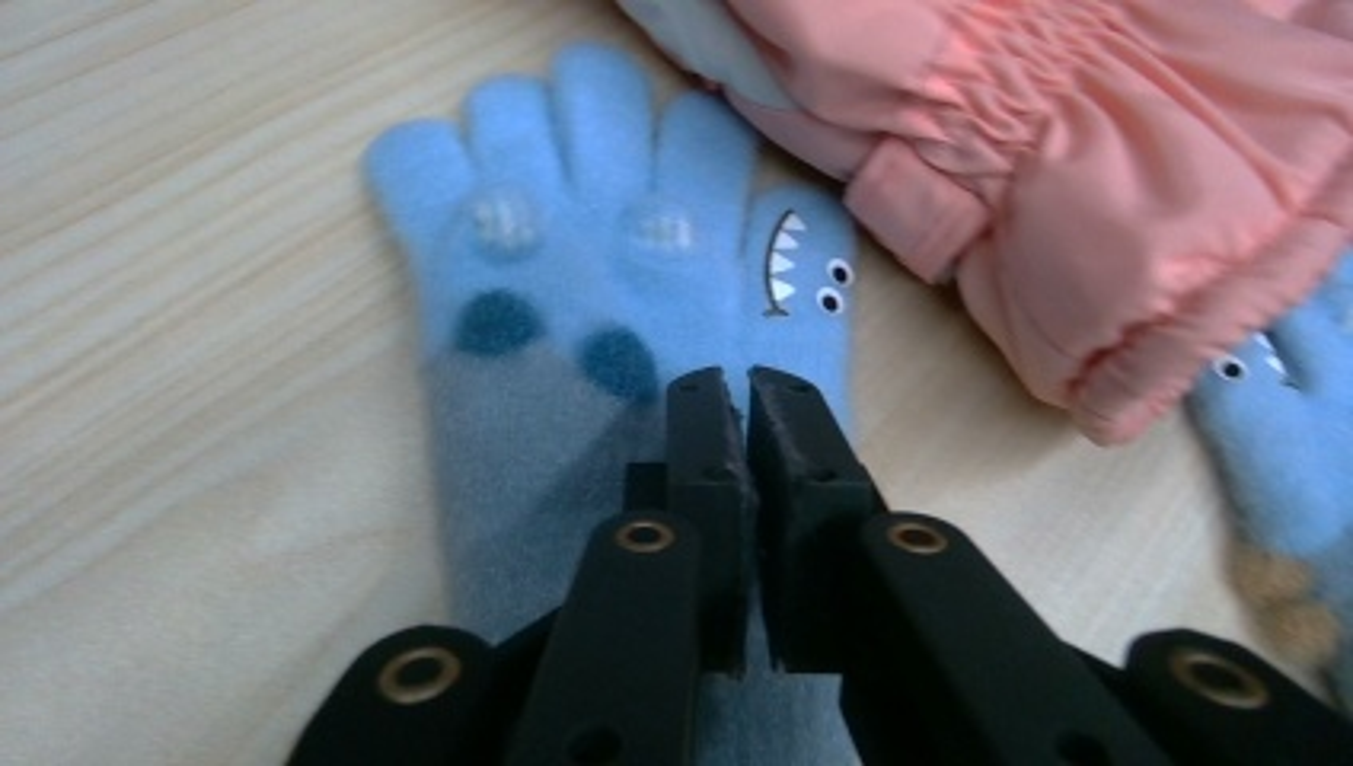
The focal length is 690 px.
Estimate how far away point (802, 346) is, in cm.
12.2
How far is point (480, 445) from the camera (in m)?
0.102
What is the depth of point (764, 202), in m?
0.137
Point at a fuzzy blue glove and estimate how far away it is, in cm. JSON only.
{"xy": [614, 272], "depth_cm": 10.9}
